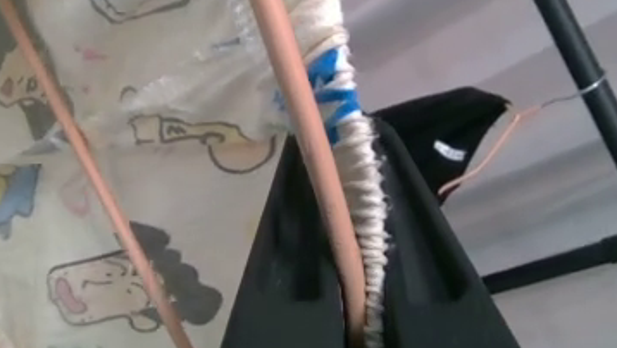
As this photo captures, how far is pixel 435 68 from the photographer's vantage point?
1197 millimetres

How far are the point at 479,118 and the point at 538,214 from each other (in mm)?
602

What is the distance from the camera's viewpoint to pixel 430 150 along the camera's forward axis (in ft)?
1.834

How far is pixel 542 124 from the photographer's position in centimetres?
109.0

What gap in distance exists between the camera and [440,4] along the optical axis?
45.60 inches

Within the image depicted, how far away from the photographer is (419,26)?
1199 millimetres

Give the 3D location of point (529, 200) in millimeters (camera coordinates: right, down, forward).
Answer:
(440, 52, 1127)

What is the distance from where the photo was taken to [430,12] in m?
1.176

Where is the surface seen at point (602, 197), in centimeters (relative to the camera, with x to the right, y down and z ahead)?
(54.7, 4.2, 105.5)

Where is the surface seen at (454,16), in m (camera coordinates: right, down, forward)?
(0.301, -0.327, 1.148)

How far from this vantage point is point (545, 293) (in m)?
1.123

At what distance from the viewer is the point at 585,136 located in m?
1.041

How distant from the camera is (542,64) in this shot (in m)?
1.058
